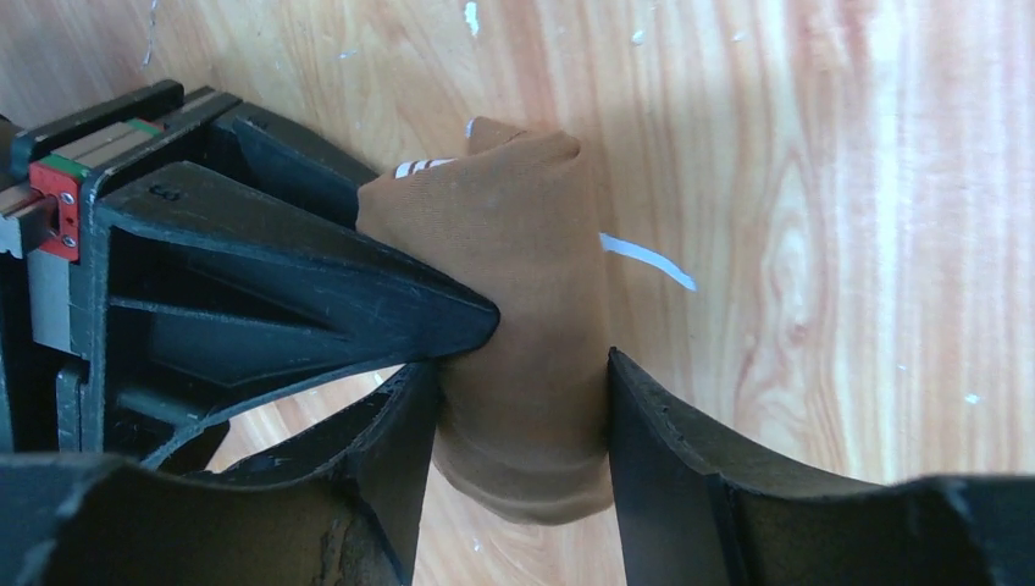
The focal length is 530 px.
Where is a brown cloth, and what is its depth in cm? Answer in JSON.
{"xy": [490, 214], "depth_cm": 11.7}
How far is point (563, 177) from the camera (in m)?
0.12
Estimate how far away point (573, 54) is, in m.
0.12
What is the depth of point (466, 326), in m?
0.12
